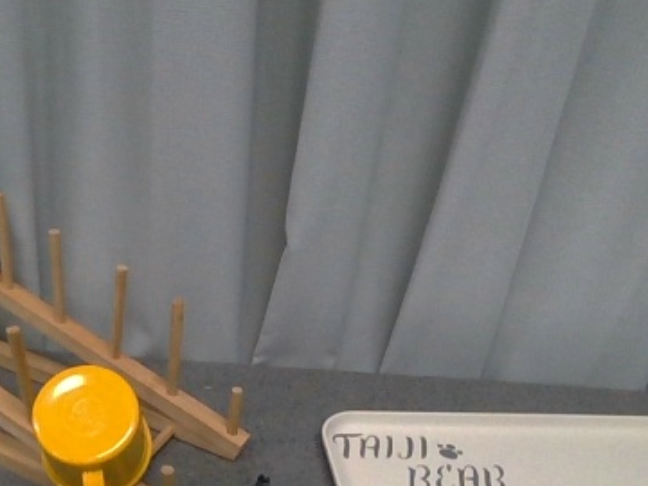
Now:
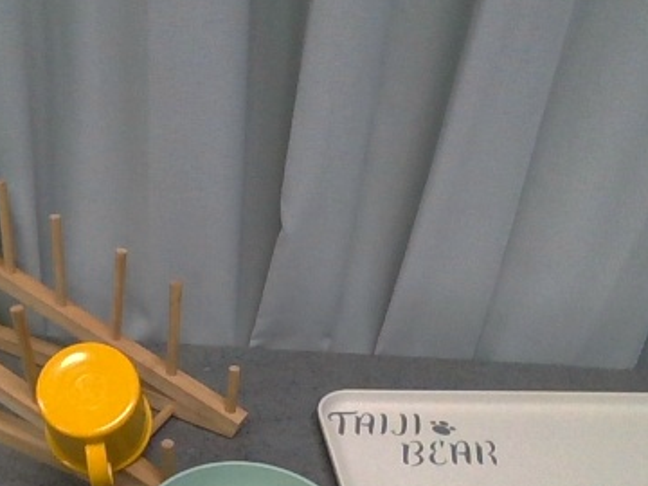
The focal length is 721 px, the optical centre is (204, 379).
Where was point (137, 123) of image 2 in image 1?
[140, 136]
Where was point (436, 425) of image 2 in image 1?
[443, 449]
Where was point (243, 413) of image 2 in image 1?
[246, 435]
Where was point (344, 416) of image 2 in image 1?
[349, 439]
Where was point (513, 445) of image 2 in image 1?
[522, 470]
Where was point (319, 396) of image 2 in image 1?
[323, 417]
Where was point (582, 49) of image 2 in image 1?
[597, 65]
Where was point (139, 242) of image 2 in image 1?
[140, 256]
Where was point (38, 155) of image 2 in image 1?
[38, 168]
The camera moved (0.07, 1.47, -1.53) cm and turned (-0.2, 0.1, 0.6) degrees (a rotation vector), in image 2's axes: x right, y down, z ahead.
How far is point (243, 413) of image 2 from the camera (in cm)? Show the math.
Match in image 1: (246, 435)
Lens distortion: small
Without the rotation = (246, 435) rotated by (0.2, -0.1, -0.6) degrees = (245, 432)
Disparity in y = 432 − 413 = 19 px
Pixels from centre = 432 − 379 = 53 px
Depth = (focal length × move down − pixels from centre × move ahead) ÷ disparity = (721 × 1.47 − 53 × (-1.53)) ÷ 19 = (1059.87 − (-81.09)) ÷ 19 = 1140.96 ÷ 19 = 60.1 cm
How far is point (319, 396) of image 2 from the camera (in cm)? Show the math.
Match in image 1: (323, 417)
Lens distortion: small
Without the rotation = (323, 417) rotated by (0.2, -0.1, -0.6) degrees = (322, 413)
Disparity in y = 413 − 396 = 17 px
Pixels from centre = 413 − 379 = 34 px
Depth = (focal length × move down − pixels from centre × move ahead) ÷ disparity = (721 × 1.47 − 34 × (-1.53)) ÷ 17 = (1059.87 − (-52.02)) ÷ 17 = 1111.89 ÷ 17 = 65.4 cm
